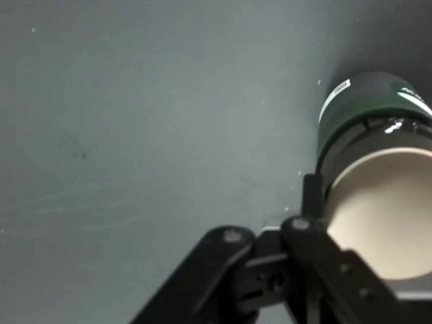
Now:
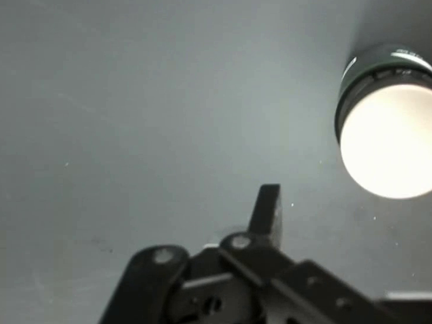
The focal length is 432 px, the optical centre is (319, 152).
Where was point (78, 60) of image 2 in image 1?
out of view
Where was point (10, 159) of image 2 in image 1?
out of view
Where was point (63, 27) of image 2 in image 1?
out of view
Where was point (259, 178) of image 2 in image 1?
[278, 46]
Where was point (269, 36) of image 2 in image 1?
out of view
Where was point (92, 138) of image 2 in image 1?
out of view
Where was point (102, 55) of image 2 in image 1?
out of view
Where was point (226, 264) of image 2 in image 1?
on the gripper
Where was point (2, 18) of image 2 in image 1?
out of view
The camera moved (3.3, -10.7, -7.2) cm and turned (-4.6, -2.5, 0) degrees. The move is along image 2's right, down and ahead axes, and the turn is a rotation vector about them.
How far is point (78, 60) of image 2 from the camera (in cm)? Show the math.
Match in image 1: out of view, so can't triangulate
Depth by eye: about 30.9 cm
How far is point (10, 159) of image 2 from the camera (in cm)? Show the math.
Match in image 1: out of view, so can't triangulate
Depth by eye: about 34.4 cm
